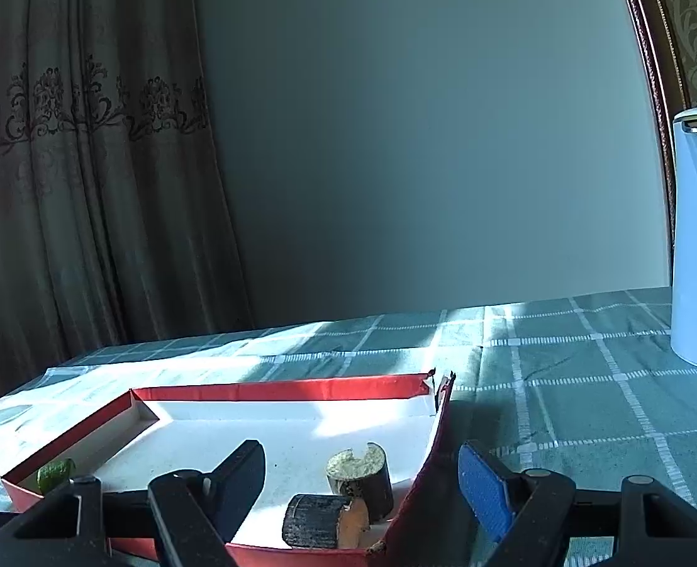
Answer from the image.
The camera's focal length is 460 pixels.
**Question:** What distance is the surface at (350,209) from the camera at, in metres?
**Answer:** 1.269 m

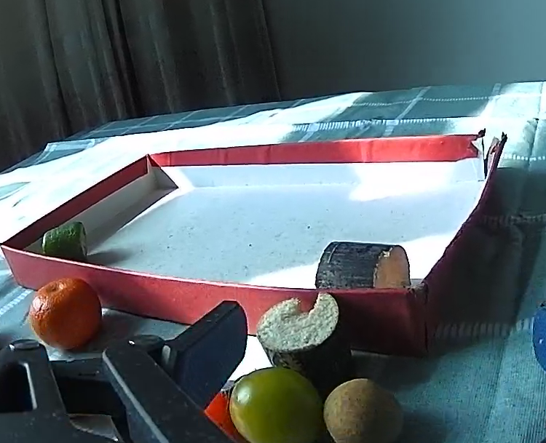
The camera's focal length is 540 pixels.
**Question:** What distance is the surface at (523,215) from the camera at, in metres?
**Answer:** 0.307 m

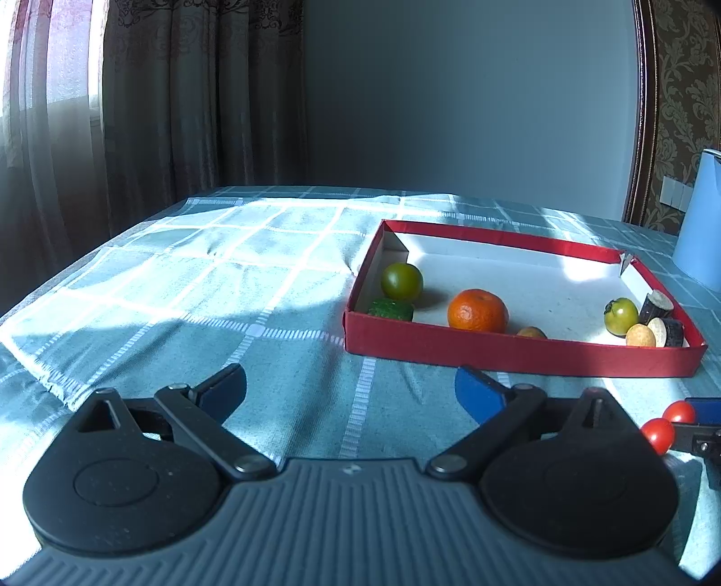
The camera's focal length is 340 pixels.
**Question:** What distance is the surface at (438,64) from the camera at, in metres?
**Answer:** 0.952 m

